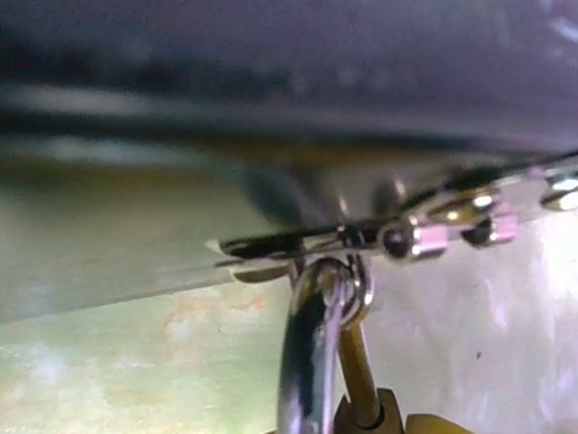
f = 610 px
Give the depth of the point at (x=495, y=399) relative to the camera.
(A) 427 millimeters
(B) 253 millimeters
-> (B)
Please tell me the depth of the point at (x=360, y=377) as seen from the camera.
(A) 87 millimeters
(B) 41 millimeters
-> (A)
For this image, determine the depth of the point at (x=172, y=371).
(A) 271 millimeters
(B) 45 millimeters
(C) 82 millimeters
(D) 149 millimeters
-> (D)
